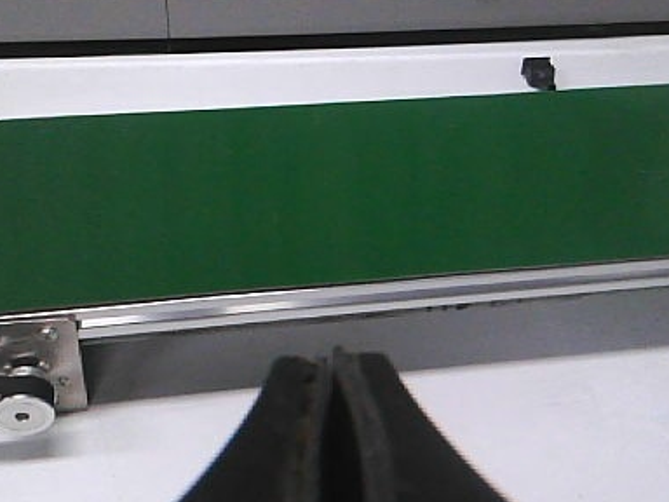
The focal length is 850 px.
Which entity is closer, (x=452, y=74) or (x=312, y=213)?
(x=312, y=213)

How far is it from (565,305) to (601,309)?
21 mm

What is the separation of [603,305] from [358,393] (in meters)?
0.418

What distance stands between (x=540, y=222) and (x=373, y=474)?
1.213 feet

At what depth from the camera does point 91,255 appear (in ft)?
1.335

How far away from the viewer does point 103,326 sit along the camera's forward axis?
0.389 meters

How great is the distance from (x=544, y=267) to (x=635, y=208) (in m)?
0.071

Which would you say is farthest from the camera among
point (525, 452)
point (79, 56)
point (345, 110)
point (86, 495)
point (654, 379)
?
point (79, 56)

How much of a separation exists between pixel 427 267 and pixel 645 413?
0.139 m

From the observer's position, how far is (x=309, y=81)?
2.138ft

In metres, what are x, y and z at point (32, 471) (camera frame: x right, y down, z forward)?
(-0.140, 0.101, 0.400)

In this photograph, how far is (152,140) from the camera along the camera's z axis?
473mm

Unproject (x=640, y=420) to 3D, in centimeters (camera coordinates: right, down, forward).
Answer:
(15.4, 8.6, 44.0)

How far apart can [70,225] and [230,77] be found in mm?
263

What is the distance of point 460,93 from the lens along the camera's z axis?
0.652 meters

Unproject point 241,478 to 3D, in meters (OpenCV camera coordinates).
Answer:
(-0.009, 0.022, 0.086)

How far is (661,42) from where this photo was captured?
0.724 meters

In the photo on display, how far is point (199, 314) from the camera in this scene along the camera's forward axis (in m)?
0.396

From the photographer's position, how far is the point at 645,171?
1.560 feet

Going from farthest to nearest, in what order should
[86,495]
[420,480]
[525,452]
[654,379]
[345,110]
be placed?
[345,110] > [654,379] > [525,452] > [86,495] > [420,480]

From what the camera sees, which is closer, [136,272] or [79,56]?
[136,272]

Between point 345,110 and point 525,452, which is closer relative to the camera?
point 525,452

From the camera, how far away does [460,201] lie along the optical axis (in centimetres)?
45.0
